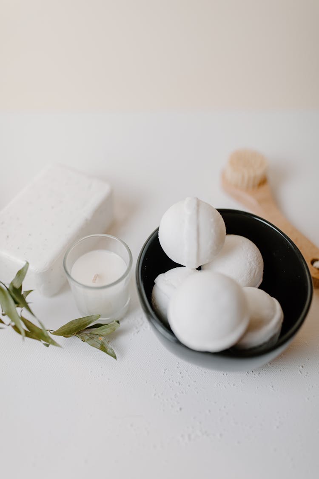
Query: what is distance of the black ceramic bowl at pixel <273, 282> to the camera
Answer in m. No need to be exact.
Result: 0.62 metres
Query: Estimate the depth separation of the clear glass votive at pixel <99, 275> relative to the round bath bomb at pixel <208, 312>. Answer in m. No need to be exact.
Result: 0.11 metres
Query: Which one's nearer, the green leaf at pixel <75, 325> or point <97, 160>?
Result: The green leaf at pixel <75, 325>
Query: Tell me how far into the scene the bowl rim at pixel <227, 351> sits, measured from the camera. Answer in m. No need to be exact.
Result: 0.54 metres
